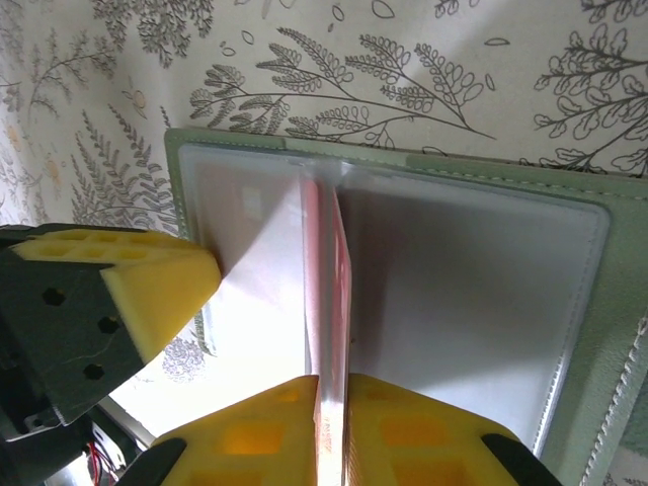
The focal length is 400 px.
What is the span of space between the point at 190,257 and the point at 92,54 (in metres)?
0.12

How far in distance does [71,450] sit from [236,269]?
34.9cm

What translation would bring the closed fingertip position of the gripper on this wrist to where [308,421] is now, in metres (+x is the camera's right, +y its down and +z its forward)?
(-0.004, -0.005, -0.025)

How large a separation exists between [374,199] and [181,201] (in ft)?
0.29

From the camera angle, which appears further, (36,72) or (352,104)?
(36,72)

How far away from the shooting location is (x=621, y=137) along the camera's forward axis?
7.6 centimetres

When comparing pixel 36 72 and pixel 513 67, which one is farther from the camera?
pixel 36 72

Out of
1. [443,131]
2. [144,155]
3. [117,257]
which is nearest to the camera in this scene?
[443,131]

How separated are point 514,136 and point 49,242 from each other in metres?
0.15

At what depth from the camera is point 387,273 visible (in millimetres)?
114

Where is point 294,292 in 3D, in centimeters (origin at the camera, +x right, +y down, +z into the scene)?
(-1.1, 1.7, 13.5)

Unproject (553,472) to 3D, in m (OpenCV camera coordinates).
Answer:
(0.058, 0.058, 0.100)

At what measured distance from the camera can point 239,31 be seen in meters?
0.12

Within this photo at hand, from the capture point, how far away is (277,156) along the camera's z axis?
12.0cm

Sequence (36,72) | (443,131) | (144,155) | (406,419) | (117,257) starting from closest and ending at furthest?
(406,419)
(443,131)
(117,257)
(144,155)
(36,72)

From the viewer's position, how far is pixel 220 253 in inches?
5.99

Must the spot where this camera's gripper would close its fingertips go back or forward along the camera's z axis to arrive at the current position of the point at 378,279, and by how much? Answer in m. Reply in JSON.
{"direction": "forward", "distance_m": 0.023}

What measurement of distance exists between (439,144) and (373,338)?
6.1 centimetres

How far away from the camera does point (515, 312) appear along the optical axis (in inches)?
3.67

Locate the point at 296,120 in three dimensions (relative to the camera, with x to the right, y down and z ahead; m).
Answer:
(-0.010, -0.038, 0.122)

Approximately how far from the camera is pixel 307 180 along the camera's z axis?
116 millimetres

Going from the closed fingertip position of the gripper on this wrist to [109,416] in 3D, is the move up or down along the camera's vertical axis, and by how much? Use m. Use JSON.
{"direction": "down", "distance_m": 0.121}

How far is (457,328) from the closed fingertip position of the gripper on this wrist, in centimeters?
3.7

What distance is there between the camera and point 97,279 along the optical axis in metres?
0.12

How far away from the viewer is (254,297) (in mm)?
149

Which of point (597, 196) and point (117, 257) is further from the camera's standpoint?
point (117, 257)

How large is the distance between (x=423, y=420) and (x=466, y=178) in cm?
5.6
